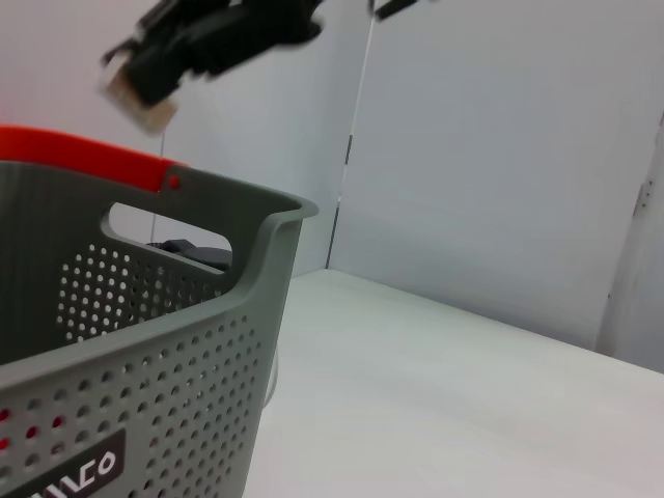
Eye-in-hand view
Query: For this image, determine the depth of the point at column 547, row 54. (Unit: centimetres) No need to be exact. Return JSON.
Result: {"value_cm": 81}
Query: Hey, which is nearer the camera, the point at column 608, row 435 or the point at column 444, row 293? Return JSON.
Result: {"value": "point at column 608, row 435"}
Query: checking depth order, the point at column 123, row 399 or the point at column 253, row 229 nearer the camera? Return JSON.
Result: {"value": "point at column 123, row 399"}
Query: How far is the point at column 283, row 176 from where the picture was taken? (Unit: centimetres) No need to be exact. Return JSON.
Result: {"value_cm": 80}
